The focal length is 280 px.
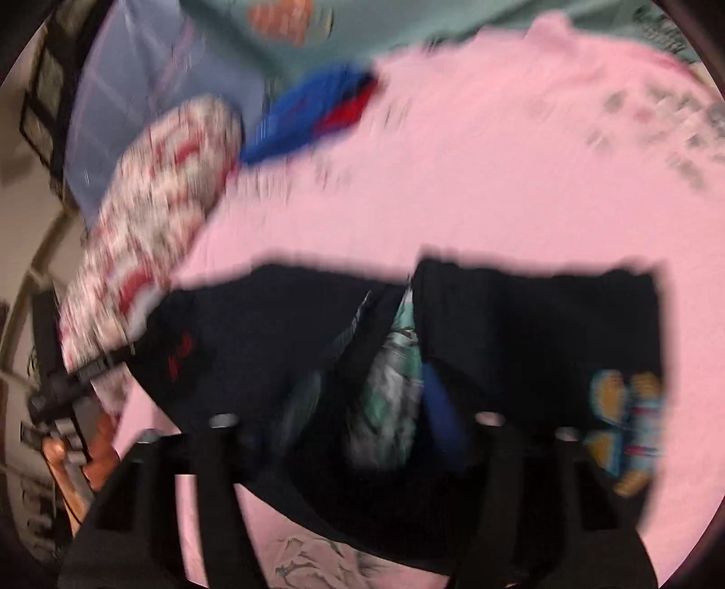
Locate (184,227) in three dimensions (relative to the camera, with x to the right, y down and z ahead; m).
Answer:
(-0.304, -0.117, 0.403)

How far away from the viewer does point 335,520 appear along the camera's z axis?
10.2 centimetres

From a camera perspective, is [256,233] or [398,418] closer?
[398,418]

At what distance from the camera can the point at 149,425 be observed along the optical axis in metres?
0.25

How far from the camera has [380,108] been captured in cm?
30.0

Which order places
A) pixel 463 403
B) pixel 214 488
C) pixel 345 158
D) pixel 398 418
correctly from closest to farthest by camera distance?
pixel 214 488 → pixel 463 403 → pixel 398 418 → pixel 345 158

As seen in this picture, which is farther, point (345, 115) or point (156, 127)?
point (156, 127)

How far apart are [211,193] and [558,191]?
1.744 ft

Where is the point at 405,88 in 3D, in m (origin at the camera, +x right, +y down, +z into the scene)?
(0.063, -0.282, 0.302)

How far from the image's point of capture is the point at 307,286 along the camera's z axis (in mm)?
205

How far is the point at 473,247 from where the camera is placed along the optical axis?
170mm

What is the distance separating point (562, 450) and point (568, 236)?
13.8cm

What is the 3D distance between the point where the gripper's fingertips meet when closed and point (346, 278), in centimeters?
8.0

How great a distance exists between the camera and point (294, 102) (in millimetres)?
355

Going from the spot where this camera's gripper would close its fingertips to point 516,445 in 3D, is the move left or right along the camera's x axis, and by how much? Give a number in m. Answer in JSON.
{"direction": "right", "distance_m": 0.042}

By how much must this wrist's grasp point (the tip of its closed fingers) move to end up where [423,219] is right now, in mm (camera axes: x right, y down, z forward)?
(47, -93, 72)

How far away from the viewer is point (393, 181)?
0.24 m

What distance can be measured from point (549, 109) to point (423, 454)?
1.021 feet

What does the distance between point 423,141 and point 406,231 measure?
0.381 ft

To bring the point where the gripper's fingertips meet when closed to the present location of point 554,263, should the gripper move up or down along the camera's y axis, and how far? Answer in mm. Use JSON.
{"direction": "up", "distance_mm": 55}

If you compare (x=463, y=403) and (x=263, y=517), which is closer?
(x=463, y=403)

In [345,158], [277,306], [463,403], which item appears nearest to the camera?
[463,403]

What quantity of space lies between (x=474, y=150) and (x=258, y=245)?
248 mm

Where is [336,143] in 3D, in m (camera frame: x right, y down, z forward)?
(-0.030, -0.194, 0.321)

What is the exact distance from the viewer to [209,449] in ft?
0.20

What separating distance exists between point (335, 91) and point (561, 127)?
277 millimetres

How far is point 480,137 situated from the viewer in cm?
21.1
